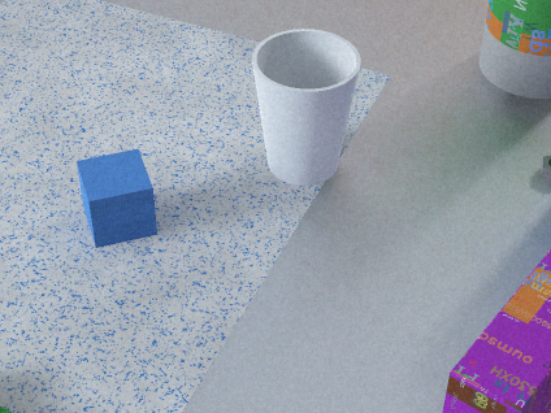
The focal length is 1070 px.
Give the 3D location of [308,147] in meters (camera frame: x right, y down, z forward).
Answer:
(0.023, -0.041, 0.738)

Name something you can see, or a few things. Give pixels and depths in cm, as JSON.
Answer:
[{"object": "block", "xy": [117, 198], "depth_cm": 69.8}]

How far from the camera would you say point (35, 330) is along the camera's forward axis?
26.25 inches

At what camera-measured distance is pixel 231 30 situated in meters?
0.915

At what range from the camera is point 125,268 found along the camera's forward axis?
70.7 centimetres

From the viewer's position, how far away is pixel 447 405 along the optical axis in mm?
556

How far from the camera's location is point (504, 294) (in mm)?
692

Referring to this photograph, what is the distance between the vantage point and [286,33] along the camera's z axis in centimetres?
74.9

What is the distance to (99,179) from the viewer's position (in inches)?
27.84

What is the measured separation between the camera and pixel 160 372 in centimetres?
64.3

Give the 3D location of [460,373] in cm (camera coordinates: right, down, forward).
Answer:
(9.3, 8.4, 53.7)
